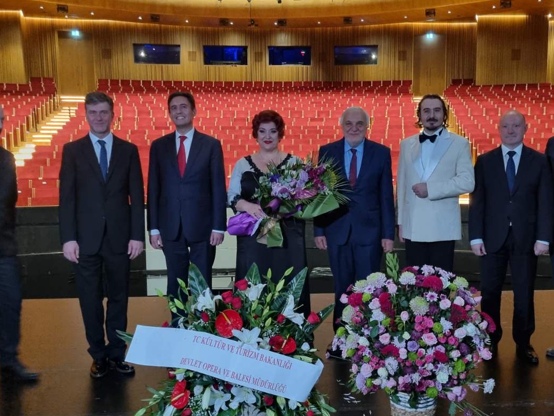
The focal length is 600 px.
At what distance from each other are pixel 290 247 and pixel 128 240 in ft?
2.47

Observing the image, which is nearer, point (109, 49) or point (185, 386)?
point (185, 386)

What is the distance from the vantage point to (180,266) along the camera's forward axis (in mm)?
3034

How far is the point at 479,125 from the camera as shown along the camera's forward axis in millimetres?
9416

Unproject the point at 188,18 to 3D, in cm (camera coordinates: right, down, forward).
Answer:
(-224, -487, 1575)

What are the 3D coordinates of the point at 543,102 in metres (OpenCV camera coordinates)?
(5.26, -2.09, 11.54)

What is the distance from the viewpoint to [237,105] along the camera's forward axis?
12.6 metres

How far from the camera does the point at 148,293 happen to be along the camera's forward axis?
5.16 metres

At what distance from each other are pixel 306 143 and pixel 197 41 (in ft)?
31.5

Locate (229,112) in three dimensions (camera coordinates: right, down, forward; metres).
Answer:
(-0.87, -1.80, 11.41)

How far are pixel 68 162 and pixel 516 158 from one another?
207 cm

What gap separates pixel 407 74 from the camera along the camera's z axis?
16625 mm

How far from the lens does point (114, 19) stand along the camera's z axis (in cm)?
1624

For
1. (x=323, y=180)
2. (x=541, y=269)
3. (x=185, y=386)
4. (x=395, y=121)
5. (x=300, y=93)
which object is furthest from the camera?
(x=300, y=93)

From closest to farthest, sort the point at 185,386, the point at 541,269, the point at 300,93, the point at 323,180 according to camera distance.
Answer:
1. the point at 185,386
2. the point at 323,180
3. the point at 541,269
4. the point at 300,93

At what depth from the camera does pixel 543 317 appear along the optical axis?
3.46 m

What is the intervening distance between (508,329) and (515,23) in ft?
45.4

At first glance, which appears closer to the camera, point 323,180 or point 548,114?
point 323,180

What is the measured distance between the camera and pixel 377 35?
16.9 metres

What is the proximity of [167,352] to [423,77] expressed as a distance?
15.8 meters

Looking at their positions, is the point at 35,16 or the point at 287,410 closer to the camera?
the point at 287,410

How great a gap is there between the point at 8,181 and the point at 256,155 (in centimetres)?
111

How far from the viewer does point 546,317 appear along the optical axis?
3.47 m
